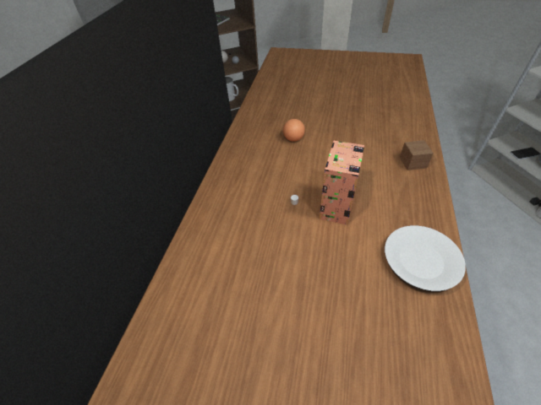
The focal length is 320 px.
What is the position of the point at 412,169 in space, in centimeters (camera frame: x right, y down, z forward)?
(38.7, -9.1, 86.5)

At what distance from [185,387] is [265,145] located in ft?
2.184

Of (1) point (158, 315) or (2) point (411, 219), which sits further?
(2) point (411, 219)

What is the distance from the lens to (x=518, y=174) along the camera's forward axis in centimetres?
198.6

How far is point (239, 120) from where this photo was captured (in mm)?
1066

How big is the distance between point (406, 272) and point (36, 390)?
2.858 feet

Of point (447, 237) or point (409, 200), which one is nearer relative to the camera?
point (447, 237)

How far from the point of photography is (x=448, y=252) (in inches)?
26.72

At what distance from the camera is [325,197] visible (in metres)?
0.709

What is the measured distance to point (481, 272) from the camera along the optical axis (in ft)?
5.133

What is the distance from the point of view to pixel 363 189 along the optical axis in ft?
2.720

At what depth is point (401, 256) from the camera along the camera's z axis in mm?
687

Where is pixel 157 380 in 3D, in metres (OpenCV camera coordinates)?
(-0.196, 0.310, 0.550)

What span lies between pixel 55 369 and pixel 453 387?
2.862 ft

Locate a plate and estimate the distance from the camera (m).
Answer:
(425, 257), 0.682 m

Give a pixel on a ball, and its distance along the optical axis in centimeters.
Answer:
(293, 130), 92.7 centimeters

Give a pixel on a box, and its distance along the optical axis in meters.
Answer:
[340,181], 0.660 meters

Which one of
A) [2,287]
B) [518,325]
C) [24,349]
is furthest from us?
[518,325]

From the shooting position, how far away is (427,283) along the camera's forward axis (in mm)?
632

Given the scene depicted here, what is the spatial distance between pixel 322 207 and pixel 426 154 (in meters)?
0.334

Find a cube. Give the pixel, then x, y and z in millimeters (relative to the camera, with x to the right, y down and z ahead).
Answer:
(416, 155), at (382, -123, 829)
